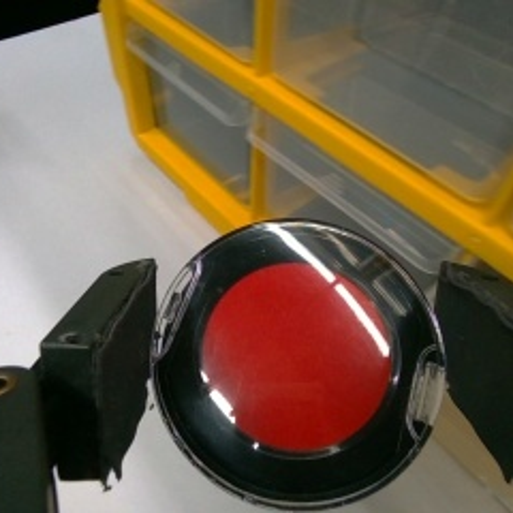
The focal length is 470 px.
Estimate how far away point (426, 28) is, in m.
0.148
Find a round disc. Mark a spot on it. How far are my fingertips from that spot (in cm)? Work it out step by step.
Where the fingertips would meet: pixel (286, 283), depth ≈ 11.2 cm
Round disc: pixel (296, 358), depth ≈ 8.4 cm
Forward = object depth - fingertip depth = 8.4 - 11.2 = -2.8 cm
Right of the fingertips ≈ 0.0 cm
Down from the fingertips ≈ 1.2 cm
Total distance = sqrt(forward^2 + right^2 + down^2) = sqrt((-2.8)^2 + 0.0^2 + 1.2^2) = 3.0 cm
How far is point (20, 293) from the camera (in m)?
0.283
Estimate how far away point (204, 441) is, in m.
0.080
